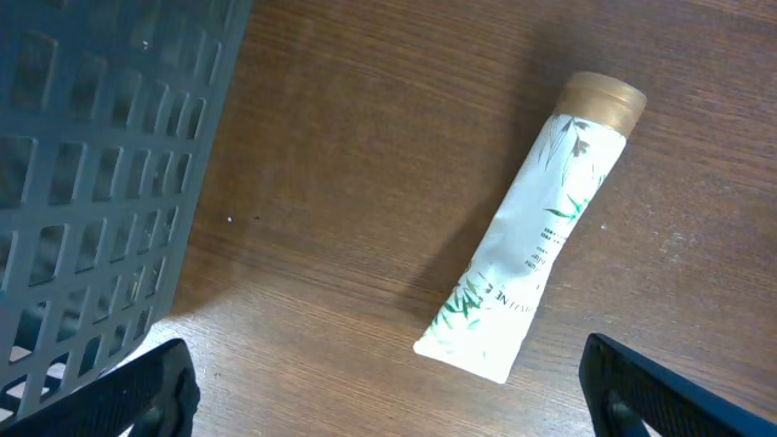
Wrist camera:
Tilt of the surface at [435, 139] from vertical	90 deg
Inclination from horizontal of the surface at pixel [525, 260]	30 deg
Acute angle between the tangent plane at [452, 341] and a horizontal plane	11 deg
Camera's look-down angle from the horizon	83 deg
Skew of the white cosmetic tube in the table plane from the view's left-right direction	68 deg
